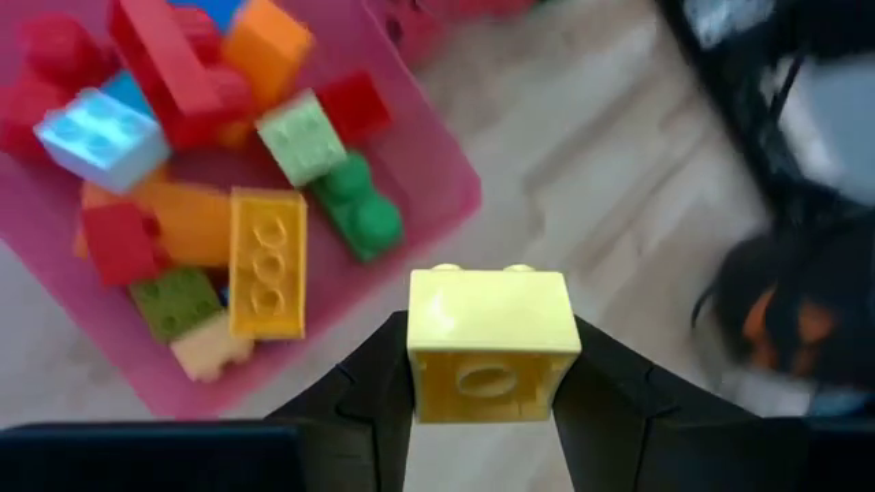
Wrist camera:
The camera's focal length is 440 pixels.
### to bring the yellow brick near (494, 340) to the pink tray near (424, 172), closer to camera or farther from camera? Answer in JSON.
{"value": "farther"}

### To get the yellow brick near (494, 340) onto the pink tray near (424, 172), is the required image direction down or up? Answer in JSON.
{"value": "up"}

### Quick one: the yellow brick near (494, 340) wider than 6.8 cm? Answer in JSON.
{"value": false}

